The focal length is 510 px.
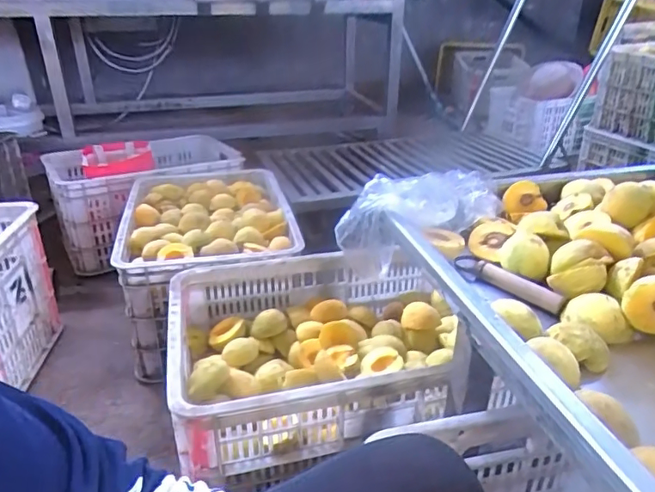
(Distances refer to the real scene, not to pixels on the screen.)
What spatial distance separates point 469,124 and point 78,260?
5.801 feet

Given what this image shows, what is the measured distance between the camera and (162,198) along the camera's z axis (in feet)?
4.680

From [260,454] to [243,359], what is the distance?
21.3 cm

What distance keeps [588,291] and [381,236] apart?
11.14 inches

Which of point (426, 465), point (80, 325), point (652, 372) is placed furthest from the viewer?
point (80, 325)

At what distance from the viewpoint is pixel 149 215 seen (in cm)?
128.1

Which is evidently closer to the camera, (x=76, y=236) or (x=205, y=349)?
(x=205, y=349)

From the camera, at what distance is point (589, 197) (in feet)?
2.463

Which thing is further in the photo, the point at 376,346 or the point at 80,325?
the point at 80,325

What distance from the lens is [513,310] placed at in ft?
1.714

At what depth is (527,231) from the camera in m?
0.645

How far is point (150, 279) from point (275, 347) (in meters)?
0.286

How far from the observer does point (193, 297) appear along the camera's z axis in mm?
936

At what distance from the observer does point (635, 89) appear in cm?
165.5

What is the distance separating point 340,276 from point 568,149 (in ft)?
5.358

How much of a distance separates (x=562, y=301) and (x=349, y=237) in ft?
0.995

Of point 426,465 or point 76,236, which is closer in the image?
point 426,465

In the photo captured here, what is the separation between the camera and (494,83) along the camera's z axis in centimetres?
268.8

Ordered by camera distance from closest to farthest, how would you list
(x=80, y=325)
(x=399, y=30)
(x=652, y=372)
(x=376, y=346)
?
(x=652, y=372) < (x=376, y=346) < (x=80, y=325) < (x=399, y=30)

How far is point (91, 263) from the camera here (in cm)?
152.6

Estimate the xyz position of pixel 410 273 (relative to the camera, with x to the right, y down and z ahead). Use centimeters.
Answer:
(16.5, 5.4, 102.1)

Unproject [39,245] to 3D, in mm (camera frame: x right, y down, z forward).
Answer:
(-647, -1, 1152)

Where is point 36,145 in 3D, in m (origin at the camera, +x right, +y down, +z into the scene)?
(-1.446, -0.498, 2.551)
